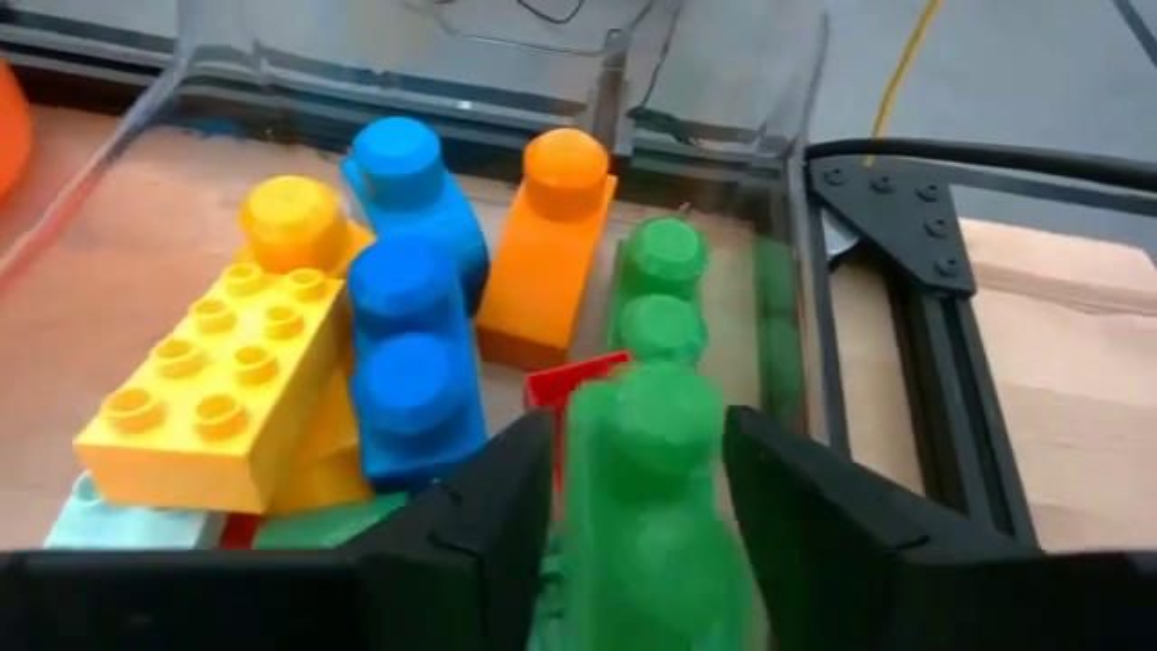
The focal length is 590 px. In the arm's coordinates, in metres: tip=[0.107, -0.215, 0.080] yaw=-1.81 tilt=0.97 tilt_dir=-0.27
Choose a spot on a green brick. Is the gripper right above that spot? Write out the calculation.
Green brick: at (646, 452)
Spot straight below the gripper: (634, 441)
Gap right in the image ~ 0.003 m
Gap up in the image ~ -0.002 m
Image right, in the arm's axes = (cos(yaw), sin(yaw)) = (cos(-1.81), sin(-1.81)) = (-0.237, -0.972)
Image up, in the arm's axes = (-sin(yaw), cos(yaw)) = (0.972, -0.237)
Move = gap right * image right + gap up * image up = 0.003 * (-0.237, -0.972) + (-0.002) * (0.972, -0.237) = (-0.003, -0.002) m
New position = tip + move = (0.107, -0.215) + (-0.003, -0.002) = (0.104, -0.217) m
Distance to move = sqrt((-0.003)**2 + (-0.002)**2) = 0.004 m
Lined up (within 0.02 m)? 0.004 < 0.02, so yes
